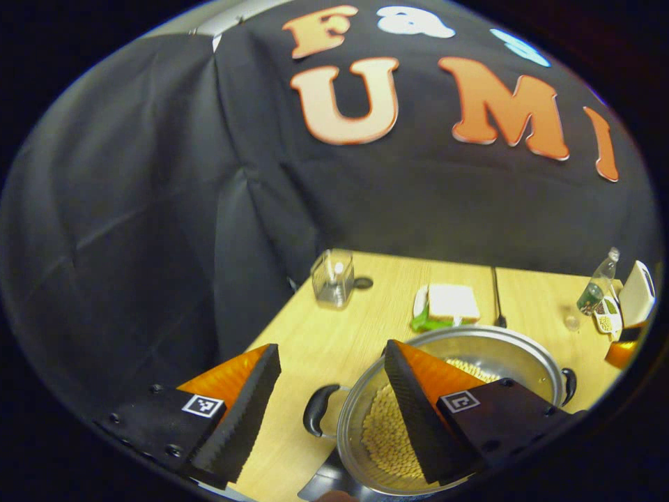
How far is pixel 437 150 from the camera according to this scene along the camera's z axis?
46.5cm

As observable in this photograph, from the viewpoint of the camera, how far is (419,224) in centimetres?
62.2

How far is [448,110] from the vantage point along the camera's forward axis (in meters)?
0.38

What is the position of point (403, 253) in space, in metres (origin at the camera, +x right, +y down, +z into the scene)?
(0.230, 0.009, 0.712)

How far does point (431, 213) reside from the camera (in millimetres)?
584

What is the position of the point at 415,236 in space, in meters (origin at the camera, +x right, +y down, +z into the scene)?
(0.250, -0.050, 0.653)

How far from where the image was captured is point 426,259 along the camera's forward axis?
0.69 m

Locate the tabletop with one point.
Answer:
(381, 306)

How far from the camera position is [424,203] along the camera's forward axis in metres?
0.57

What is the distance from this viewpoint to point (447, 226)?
1.922 feet

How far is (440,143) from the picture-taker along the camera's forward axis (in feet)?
1.48
